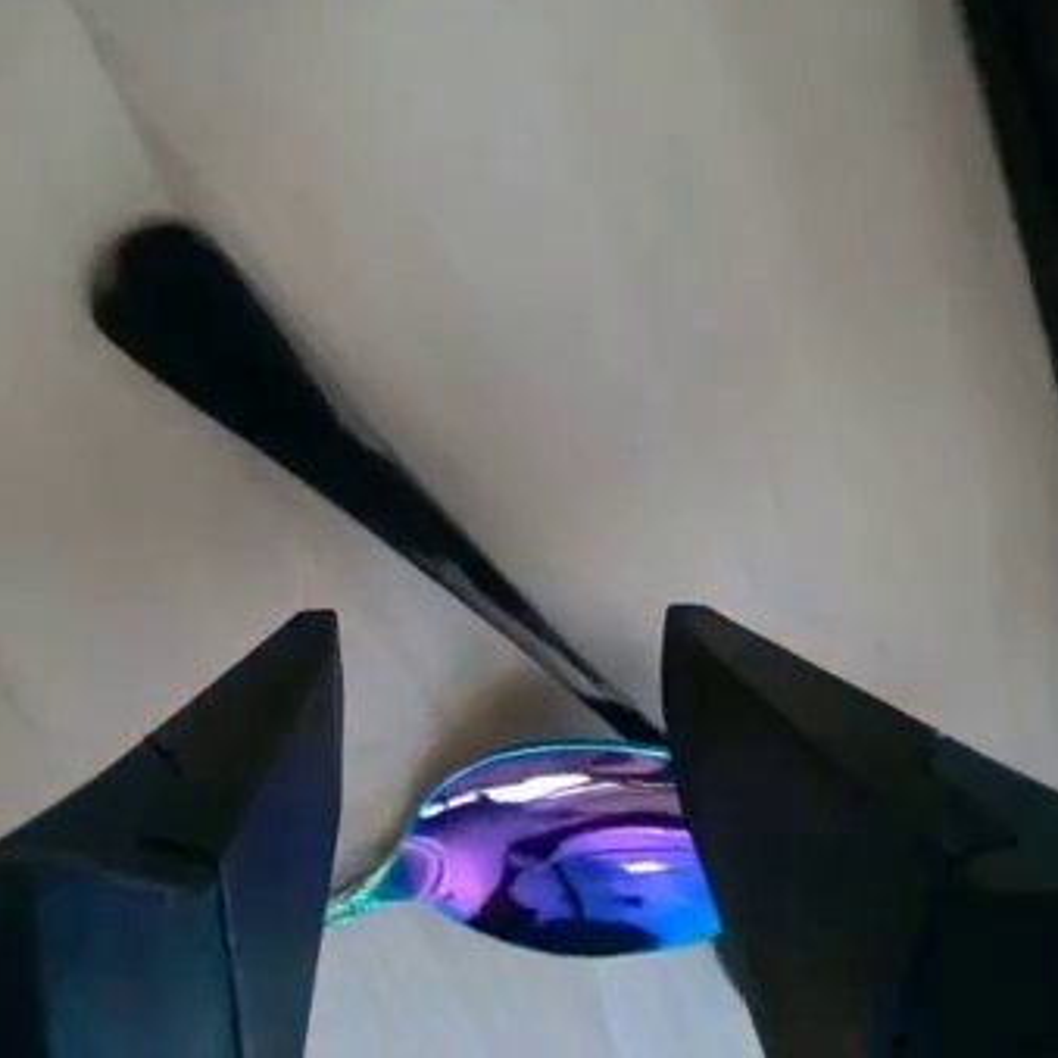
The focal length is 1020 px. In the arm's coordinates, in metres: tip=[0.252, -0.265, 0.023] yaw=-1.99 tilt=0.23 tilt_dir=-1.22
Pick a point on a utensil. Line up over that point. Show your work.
Utensil: at (550, 853)
Where the gripper would land: (428, 583)
Error right in the image ≈ 0.017 m
Error up in the image ≈ -0.041 m
Image right, in the arm's axes = (cos(yaw), sin(yaw)) = (cos(-1.99), sin(-1.99)) = (-0.407, -0.913)
Image up, in the arm's axes = (-sin(yaw), cos(yaw)) = (0.913, -0.407)
Move = error right × image right + error up × image up = 0.017 × (-0.407, -0.913) + (-0.041) × (0.913, -0.407) = (-0.044, 0.001) m
Goal = tip + move = (0.252, -0.265) + (-0.044, 0.001) = (0.208, -0.264) m
Length of the move = √((-0.044)² + 0.001²) = 0.044 m
Lined up before the move (within 0.02 m)? 0.044 ≥ 0.02, so no
